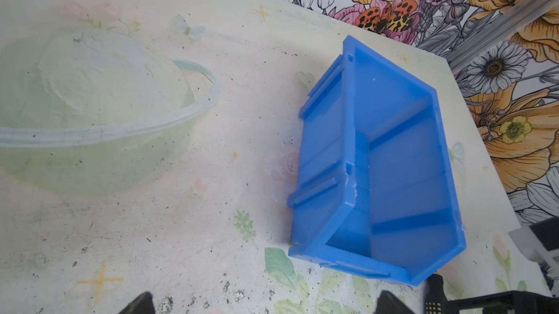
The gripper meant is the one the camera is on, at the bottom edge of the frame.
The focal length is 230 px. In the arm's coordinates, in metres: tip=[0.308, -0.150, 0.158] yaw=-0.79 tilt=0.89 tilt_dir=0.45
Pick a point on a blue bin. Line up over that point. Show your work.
Blue bin: at (376, 220)
Where the gripper would land: (213, 286)
Gap right in the image ≈ 0.217 m
Gap up in the image ≈ 0.075 m
Image right, in the arm's axes = (cos(yaw), sin(yaw)) = (cos(-0.79), sin(-0.79)) = (0.704, -0.710)
Image up, in the arm's axes = (-sin(yaw), cos(yaw)) = (0.710, 0.704)
Move = gap right × image right + gap up × image up = 0.217 × (0.704, -0.710) + 0.075 × (0.710, 0.704) = (0.206, -0.101) m
Target = tip + move = (0.308, -0.150) + (0.206, -0.101) = (0.514, -0.251) m
Distance to move = √(0.206² + (-0.101)²) = 0.229 m
Lined up to begin with (within 0.02 m)? 0.229 ≥ 0.02, so no
